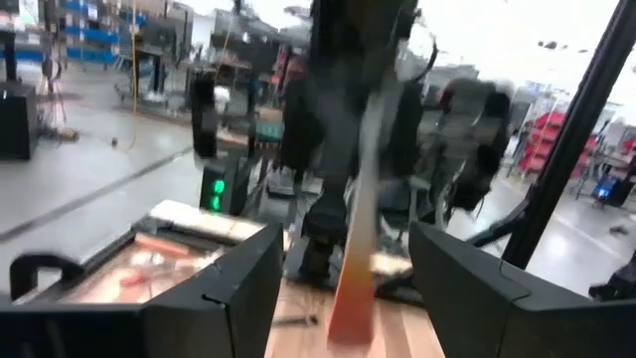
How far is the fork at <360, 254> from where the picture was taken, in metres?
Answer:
0.133
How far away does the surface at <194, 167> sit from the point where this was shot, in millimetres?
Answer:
3664
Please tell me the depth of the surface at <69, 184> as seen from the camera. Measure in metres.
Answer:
2.626
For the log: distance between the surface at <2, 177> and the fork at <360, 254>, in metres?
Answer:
3.437
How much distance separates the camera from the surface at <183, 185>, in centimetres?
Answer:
309.6
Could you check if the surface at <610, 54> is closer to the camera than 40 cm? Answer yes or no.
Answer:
No.
